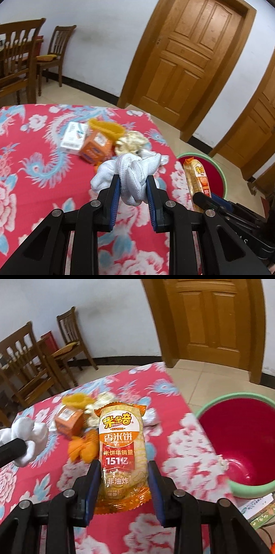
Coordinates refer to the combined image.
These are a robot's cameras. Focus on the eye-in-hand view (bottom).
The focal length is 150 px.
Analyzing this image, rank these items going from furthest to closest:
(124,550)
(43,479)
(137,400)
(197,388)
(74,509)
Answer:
(197,388)
(137,400)
(43,479)
(124,550)
(74,509)

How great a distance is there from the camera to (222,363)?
131.8 centimetres

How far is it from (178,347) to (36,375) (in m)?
1.386

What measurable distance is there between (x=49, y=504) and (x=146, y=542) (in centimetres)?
14.6

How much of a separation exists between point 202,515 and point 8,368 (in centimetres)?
134.8

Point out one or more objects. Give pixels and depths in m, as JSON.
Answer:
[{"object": "orange rice-cracker packet", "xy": [123, 447], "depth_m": 0.118}, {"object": "white cloth wad", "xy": [25, 431], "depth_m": 0.127}, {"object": "orange wrapper", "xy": [84, 448], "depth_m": 0.246}]

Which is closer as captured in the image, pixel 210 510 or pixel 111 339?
pixel 210 510

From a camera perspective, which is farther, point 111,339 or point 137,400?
point 111,339

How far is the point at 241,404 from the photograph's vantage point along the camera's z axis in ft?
1.049

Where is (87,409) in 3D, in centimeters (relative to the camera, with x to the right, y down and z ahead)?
(-9.3, -1.5, 27.9)

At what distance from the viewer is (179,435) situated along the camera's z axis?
0.248m

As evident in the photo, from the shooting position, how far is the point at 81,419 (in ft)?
0.936

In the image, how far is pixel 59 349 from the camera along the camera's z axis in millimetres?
1628

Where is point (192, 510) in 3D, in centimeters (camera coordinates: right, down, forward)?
(2.8, 4.4, 6.1)

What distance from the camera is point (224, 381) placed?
1168mm

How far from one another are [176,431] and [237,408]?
0.685ft

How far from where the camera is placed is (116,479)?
0.105 metres

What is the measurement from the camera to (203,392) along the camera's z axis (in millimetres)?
1136
